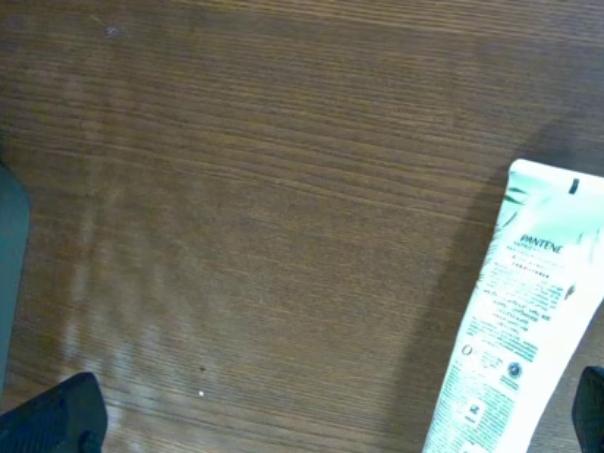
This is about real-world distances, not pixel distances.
Input: Based on this photo, what's the distance between pixel (181, 383) and pixel (273, 90)?
Output: Just about 198 mm.
Input: At what distance from the camera does pixel (192, 46) appear?
Output: 309 mm from the camera.
Input: need distance pixel (537, 163) to pixel (333, 390)
Output: It's about 182 mm.
Input: How far off is pixel (537, 163) from whoever took this picture?
Output: Around 259 mm.
Input: How much distance separates the camera from pixel (200, 141)?
Output: Its depth is about 310 mm.
